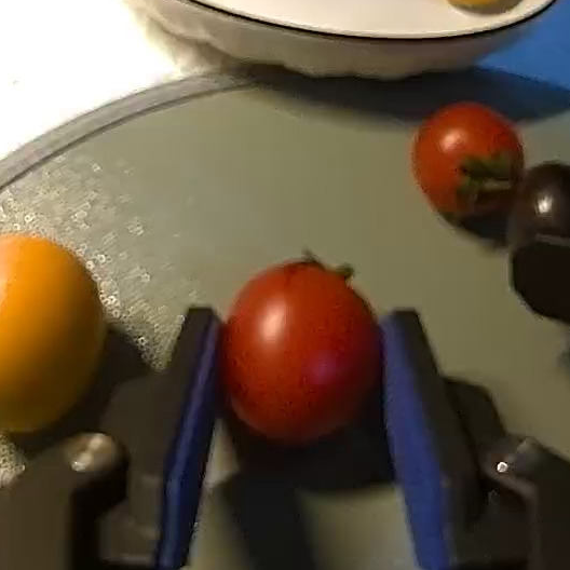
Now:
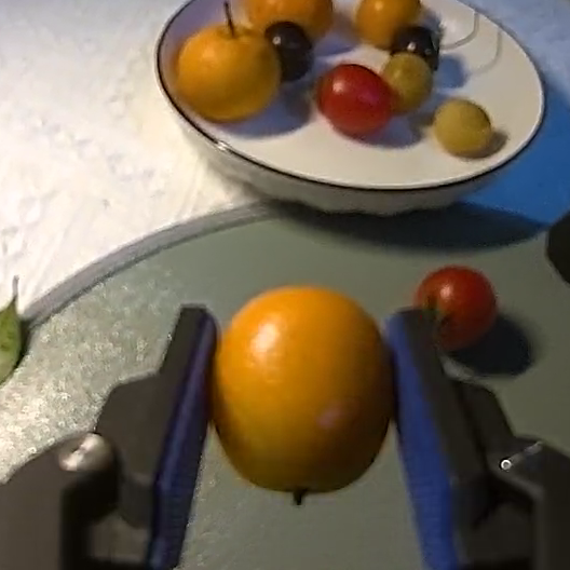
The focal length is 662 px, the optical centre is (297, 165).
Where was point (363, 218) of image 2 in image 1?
[359, 84]
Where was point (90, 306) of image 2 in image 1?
out of view
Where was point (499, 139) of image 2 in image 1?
out of view
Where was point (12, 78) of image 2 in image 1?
out of view
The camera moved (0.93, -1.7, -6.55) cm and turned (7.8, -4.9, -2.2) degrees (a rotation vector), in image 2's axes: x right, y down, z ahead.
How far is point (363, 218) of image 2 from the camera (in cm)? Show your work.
Match in image 1: (359, 84)
Lens distortion: small
Corrected for the turn = (359, 84) rotated by (-7.8, 4.9, 2.2) degrees = (417, 178)
Disparity in x = 417 - 363 = 54 px
Pixels from centre = 417 - 297 = 120 px
Depth = (focal length * move right - pixels from centre * move ahead) / disparity = (662 * 0.93 - 120 * (-6.55)) / 54 = (615.66 - (-786)) / 54 = 1401.66 / 54 = 26.0 cm
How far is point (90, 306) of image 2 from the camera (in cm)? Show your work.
Match in image 1: out of view, so can't triangulate
Depth by eye ≈ 21.7 cm
